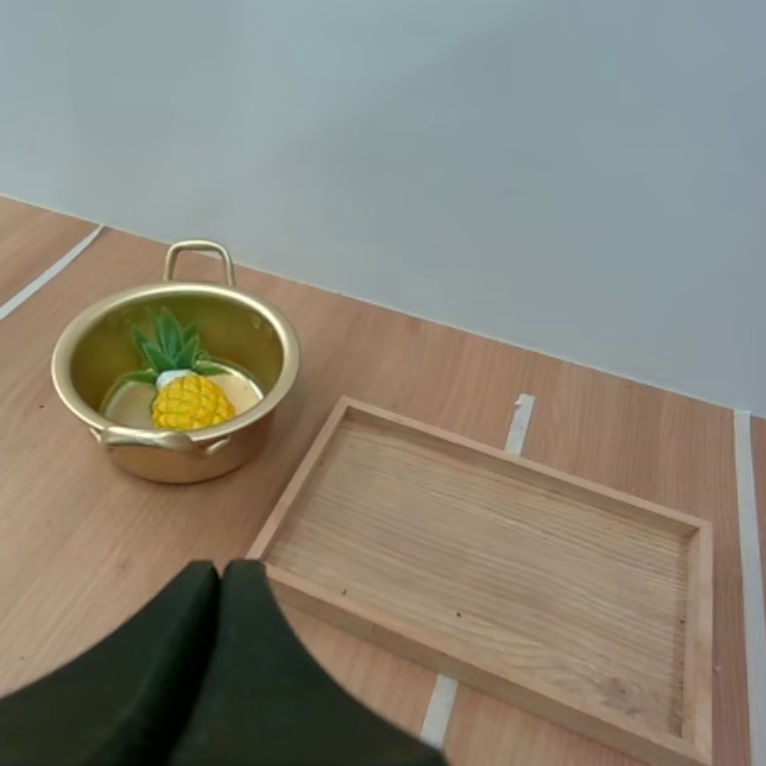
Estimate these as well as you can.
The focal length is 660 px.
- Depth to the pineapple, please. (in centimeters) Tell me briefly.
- It's roughly 43.2 centimetres from the lens.
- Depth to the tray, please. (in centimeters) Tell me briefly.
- It's roughly 40.5 centimetres from the lens.
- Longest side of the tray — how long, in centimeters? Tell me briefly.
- My estimate is 26.0 centimetres.
